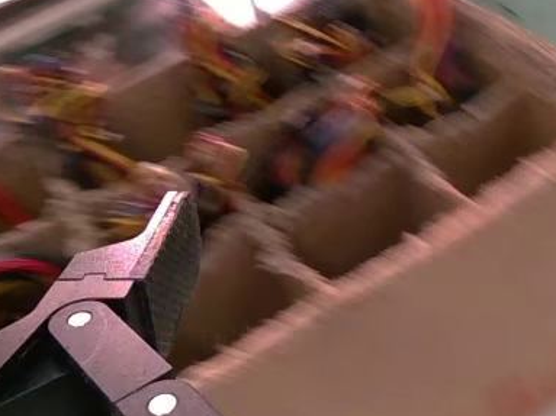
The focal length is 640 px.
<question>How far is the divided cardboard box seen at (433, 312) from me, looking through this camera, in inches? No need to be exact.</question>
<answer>12 inches.</answer>
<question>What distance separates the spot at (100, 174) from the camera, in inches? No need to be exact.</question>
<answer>17 inches.</answer>
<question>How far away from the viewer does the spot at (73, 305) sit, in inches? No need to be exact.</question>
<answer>4 inches.</answer>
